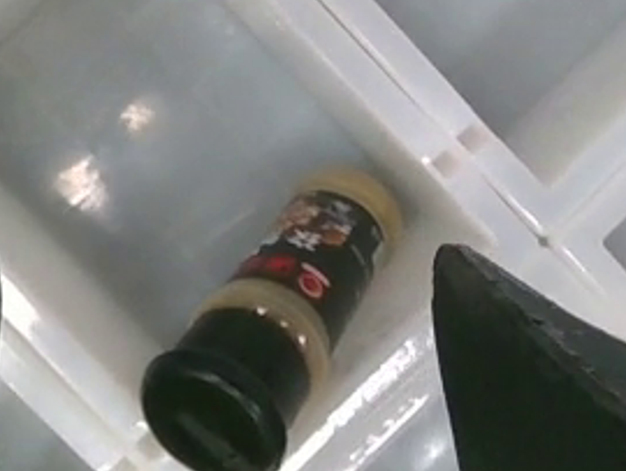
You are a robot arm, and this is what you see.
Does the black-capped spice jar at [226, 393] measure less than 1.5 cm from side to side? Yes or no? -> no
Depth estimate for the black-capped spice jar at [226, 393], please. Use a full sentence. -> The depth of the black-capped spice jar at [226, 393] is 22.2 cm.
